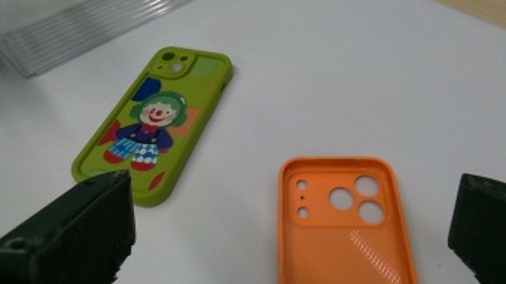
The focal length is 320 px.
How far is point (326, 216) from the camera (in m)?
0.207
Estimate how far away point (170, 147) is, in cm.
23.5
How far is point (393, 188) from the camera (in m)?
0.205
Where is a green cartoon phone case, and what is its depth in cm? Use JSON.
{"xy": [143, 140], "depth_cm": 24.0}
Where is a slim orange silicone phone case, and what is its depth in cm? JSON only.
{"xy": [347, 277], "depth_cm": 18.4}
